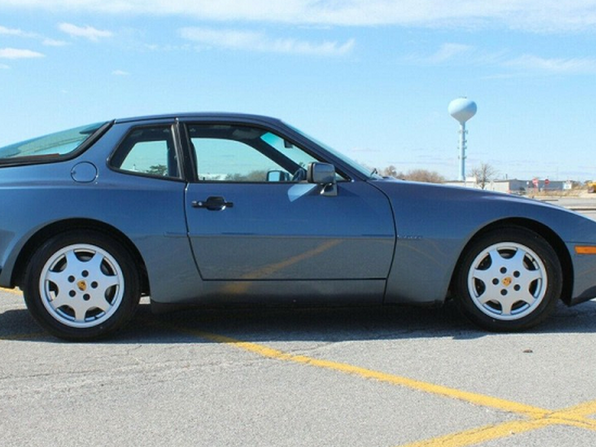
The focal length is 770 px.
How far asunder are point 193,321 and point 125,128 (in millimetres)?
1497

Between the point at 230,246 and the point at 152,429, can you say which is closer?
the point at 152,429

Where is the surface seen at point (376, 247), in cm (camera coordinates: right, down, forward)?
(51, 15, 502)

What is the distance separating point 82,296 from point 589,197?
68.6 metres

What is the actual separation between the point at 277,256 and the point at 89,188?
50.2 inches

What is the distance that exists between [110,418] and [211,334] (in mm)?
1814

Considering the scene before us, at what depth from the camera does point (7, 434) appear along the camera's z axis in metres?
3.12

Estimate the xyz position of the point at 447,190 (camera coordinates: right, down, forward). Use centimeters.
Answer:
(101, -22, 525)

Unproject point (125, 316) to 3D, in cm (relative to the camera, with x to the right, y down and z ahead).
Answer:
(-109, 59, 486)

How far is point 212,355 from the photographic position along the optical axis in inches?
178

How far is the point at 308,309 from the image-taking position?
20.1 ft

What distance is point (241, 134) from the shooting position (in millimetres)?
5172

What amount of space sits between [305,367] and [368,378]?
0.39 m

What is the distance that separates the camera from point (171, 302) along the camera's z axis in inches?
194

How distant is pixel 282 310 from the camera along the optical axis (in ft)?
19.9

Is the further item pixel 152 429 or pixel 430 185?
pixel 430 185

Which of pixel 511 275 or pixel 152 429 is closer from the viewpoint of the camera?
pixel 152 429

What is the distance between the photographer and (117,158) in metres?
5.00

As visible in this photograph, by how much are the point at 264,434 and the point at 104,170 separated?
2433 millimetres

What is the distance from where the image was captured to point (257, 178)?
5.08 metres

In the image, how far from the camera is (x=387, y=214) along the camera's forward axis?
5.06 meters
